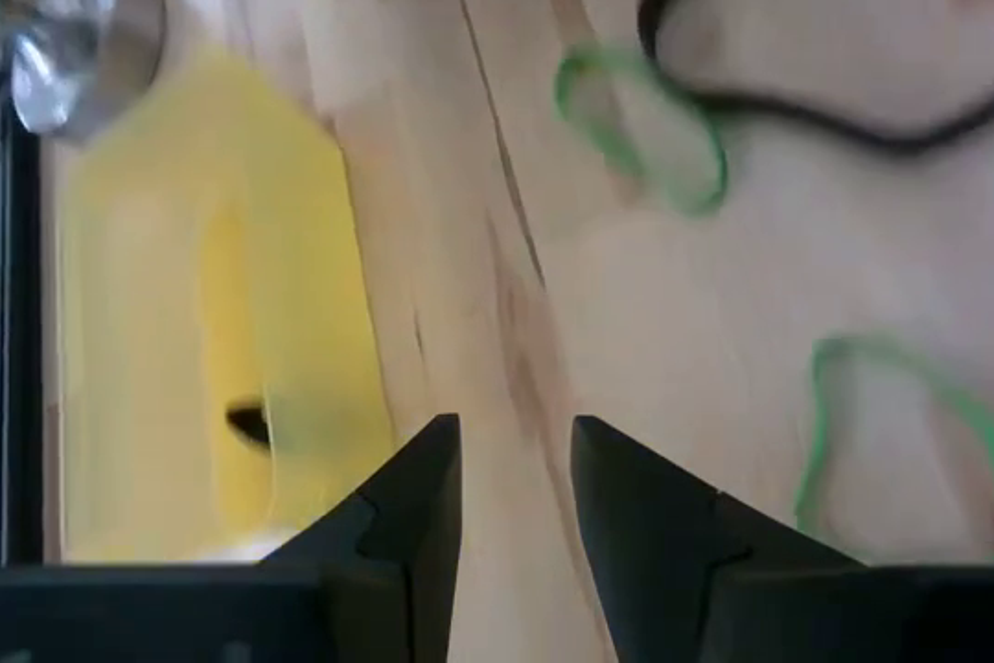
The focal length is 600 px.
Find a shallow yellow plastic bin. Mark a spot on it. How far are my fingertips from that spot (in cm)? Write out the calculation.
Where the fingertips would meet: pixel (518, 441), depth ≈ 11.0 cm
Shallow yellow plastic bin: pixel (214, 312), depth ≈ 30.5 cm
Forward = object depth − fingertip depth = 30.5 − 11.0 = 19.5 cm
Right of the fingertips ≈ -13.8 cm
Down from the fingertips ≈ -3.2 cm
Straight-line distance = √(forward² + right² + down²) = √(19.5² + (-13.8)² + (-3.2)²) = 24.1 cm
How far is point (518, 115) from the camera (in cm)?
22.5
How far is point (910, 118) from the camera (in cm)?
15.8
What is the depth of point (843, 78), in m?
0.168
